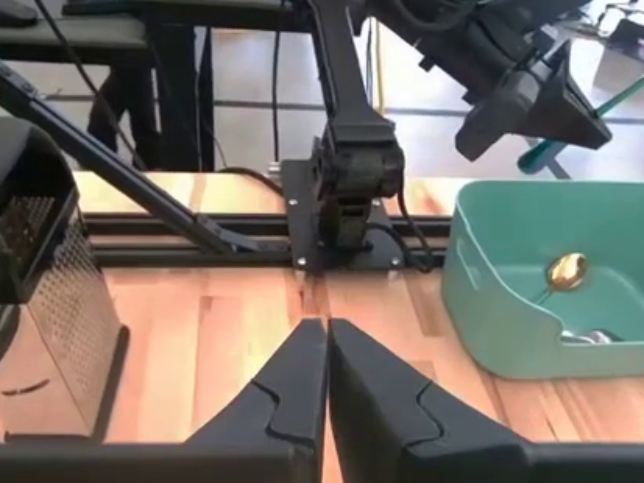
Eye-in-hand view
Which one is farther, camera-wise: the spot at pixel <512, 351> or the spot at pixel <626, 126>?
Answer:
The spot at pixel <626, 126>
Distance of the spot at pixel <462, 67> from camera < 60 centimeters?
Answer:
Yep
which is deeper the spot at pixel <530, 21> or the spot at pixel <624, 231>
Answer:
The spot at pixel <624, 231>
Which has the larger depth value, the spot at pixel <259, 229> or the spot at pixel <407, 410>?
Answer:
The spot at pixel <259, 229>
